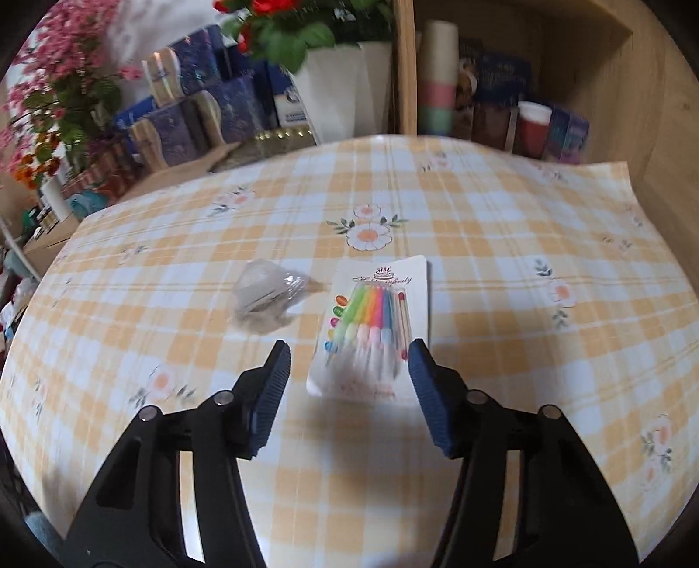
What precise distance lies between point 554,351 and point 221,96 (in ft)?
2.365

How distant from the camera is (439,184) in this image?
28.5 cm

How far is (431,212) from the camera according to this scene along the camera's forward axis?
0.824 feet

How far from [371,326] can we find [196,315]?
140 mm

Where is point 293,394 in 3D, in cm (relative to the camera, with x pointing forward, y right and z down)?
(14.8, -3.4, 6.8)

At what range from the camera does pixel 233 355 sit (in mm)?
167

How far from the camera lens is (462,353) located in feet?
0.508

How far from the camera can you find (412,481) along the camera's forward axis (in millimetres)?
108

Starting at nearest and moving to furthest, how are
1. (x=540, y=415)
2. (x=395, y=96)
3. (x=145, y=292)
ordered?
(x=540, y=415)
(x=145, y=292)
(x=395, y=96)

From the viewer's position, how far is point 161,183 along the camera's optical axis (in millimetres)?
490

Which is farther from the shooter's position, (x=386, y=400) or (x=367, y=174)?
(x=367, y=174)

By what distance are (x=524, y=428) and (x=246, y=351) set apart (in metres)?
0.165

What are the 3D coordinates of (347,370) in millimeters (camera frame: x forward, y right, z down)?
(155, -2, 54)

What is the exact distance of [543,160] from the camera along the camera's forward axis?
1.195 feet

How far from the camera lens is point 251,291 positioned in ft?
0.635

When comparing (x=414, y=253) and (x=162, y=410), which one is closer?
(x=162, y=410)

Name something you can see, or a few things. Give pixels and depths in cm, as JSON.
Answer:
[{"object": "crumpled wrapper", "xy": [268, 296], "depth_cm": 19.4}, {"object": "candle packet", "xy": [371, 326], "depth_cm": 17.4}]

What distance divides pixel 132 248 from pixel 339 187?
0.288 metres
